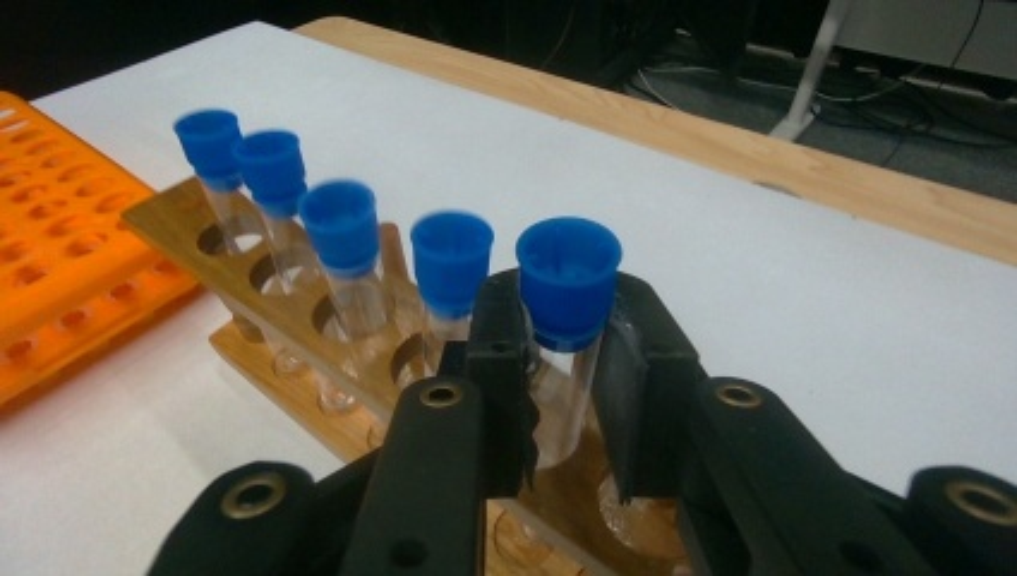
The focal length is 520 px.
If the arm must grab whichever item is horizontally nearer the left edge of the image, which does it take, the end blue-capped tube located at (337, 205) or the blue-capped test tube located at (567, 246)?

the end blue-capped tube

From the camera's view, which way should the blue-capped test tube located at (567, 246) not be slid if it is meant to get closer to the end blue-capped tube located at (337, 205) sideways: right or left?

right

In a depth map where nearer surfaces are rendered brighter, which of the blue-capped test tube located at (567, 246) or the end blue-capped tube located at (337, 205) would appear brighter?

the blue-capped test tube

